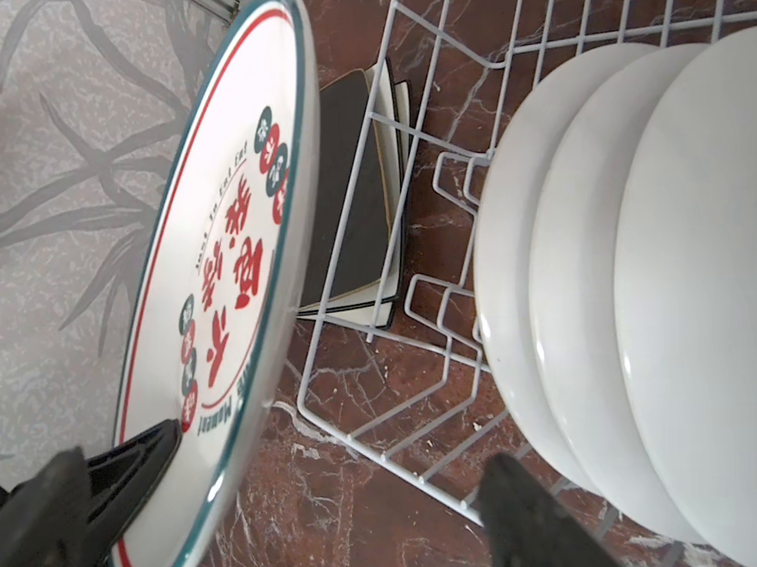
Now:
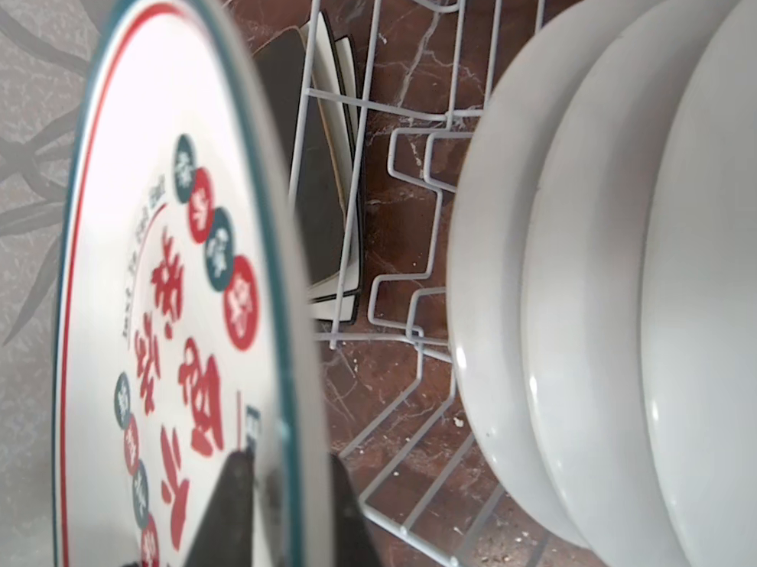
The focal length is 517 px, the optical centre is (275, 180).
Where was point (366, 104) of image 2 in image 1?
[418, 134]
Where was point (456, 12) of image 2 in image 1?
[502, 68]
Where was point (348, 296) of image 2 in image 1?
[385, 303]
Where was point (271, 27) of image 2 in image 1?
[337, 70]
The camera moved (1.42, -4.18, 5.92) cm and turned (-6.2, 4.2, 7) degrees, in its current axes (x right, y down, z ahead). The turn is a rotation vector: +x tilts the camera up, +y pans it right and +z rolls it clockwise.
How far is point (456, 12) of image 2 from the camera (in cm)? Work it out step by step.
Match in image 1: (502, 68)
Lens distortion: small, but non-square pixels can throw off triangulation
Depth by eye ≈ 37.5 cm
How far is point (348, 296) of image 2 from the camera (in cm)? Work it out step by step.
Match in image 1: (385, 303)
Lens distortion: small, but non-square pixels can throw off triangulation
Depth by eye ≈ 38.1 cm
